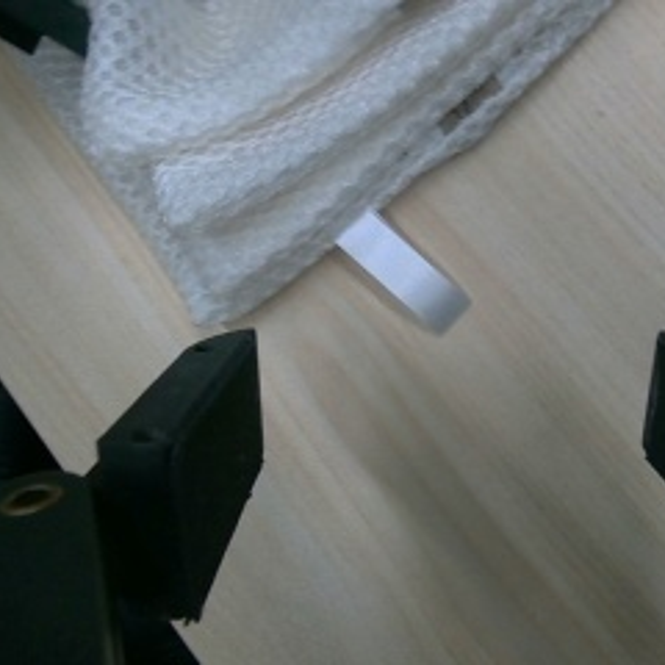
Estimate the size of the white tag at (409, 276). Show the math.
Actual size ≈ 3.0 cm
Opposite edges: (353, 225), (456, 318)
Apparent size = sqrt((456 - 353)^2 + (318 - 225)^2) = 139 px
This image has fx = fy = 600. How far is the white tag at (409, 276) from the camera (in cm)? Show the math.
Depth = focal length * actual size / apparent size = 600 * 3.0 / 139 = 12.9 cm
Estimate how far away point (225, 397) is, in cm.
8.0
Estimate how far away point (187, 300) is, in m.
0.14
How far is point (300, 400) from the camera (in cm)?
13.3
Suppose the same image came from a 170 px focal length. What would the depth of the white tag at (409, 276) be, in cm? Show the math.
Depth = focal length * actual size / apparent size = 170 * 3.0 / 139 = 3.7 cm
